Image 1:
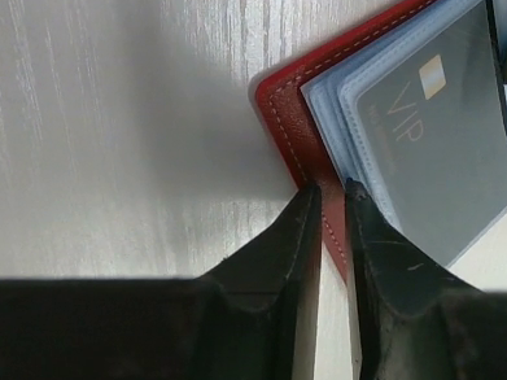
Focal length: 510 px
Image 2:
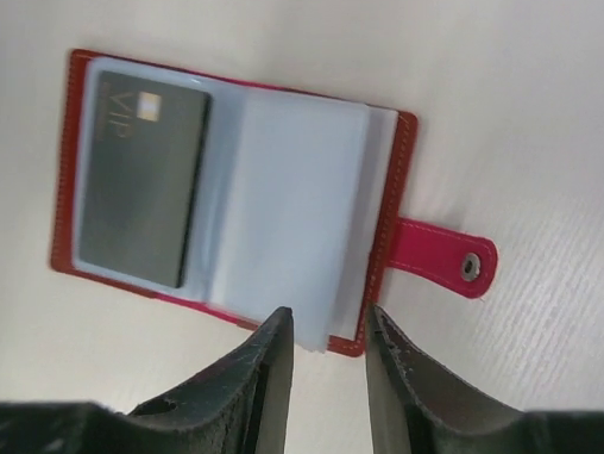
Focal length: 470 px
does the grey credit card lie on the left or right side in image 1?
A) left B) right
B) right
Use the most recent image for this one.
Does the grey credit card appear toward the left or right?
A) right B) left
B) left
